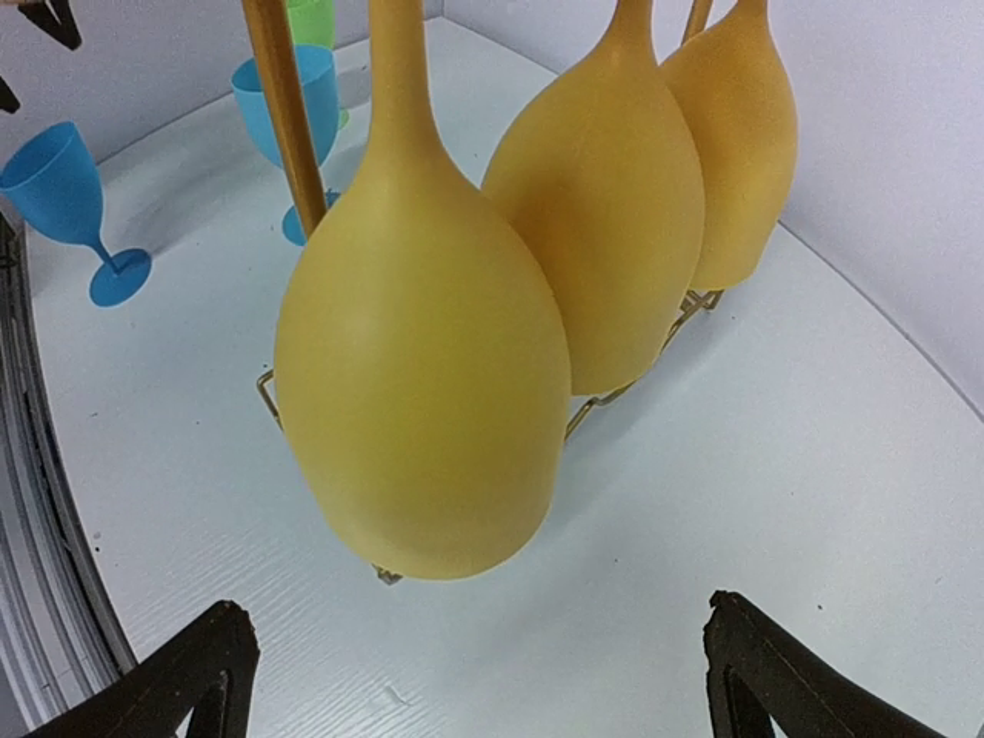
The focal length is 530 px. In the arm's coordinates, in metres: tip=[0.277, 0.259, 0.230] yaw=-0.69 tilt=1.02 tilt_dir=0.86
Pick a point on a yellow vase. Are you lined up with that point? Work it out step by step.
Yellow vase: pixel (422, 362)
Where the gripper would land if lowered vertically: (469, 659)
Gap right in the picture ≈ -0.010 m
Gap up in the picture ≈ 0.046 m
Picture right, in the arm's axes = (cos(yaw), sin(yaw)) = (cos(-0.69), sin(-0.69)) = (0.771, -0.637)
Picture up, in the arm's axes = (-sin(yaw), cos(yaw)) = (0.637, 0.771)
Move = gap right × picture right + gap up × picture up = -0.010 × (0.771, -0.637) + 0.046 × (0.637, 0.771) = (0.022, 0.042) m
New position = tip + move = (0.277, 0.259) + (0.022, 0.042) = (0.299, 0.301) m
Distance to move = √(0.022² + 0.042²) = 0.047 m
Lined up (within 0.02 m)? 0.047 ≥ 0.02, so no
